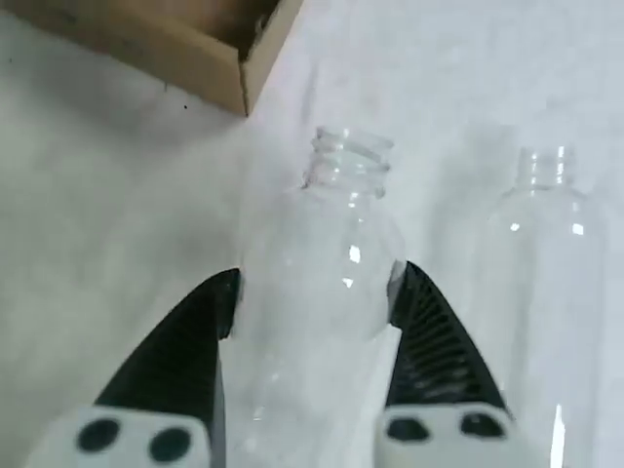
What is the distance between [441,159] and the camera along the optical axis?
186mm

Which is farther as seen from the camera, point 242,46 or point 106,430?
point 242,46

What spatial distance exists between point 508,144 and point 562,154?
0.082ft

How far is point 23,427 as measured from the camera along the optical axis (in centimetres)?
15.6

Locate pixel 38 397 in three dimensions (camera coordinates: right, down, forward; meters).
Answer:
(-0.101, 0.059, 0.158)

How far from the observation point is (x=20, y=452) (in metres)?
0.15

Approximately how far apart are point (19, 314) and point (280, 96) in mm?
129

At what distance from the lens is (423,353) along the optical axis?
10.0 centimetres

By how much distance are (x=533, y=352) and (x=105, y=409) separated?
0.16m

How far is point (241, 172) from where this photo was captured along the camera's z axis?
176 millimetres

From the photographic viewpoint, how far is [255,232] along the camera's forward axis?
6.84 inches

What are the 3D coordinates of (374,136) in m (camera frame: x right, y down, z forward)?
(0.022, -0.039, 0.177)

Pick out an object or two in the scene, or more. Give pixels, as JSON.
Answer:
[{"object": "clear bottle", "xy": [322, 244]}]

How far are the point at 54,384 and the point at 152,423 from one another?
112 millimetres

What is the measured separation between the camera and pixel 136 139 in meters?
0.17

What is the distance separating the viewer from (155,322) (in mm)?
166

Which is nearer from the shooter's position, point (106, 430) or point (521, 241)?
point (106, 430)
